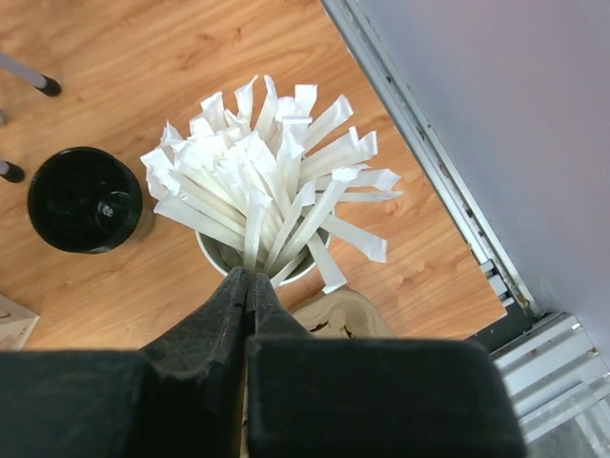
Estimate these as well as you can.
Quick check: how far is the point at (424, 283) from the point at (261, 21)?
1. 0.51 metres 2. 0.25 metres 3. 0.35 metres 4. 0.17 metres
3
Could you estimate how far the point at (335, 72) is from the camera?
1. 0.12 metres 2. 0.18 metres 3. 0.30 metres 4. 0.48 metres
4
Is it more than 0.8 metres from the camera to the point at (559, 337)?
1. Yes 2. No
2
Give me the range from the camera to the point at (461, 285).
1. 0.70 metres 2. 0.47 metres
2
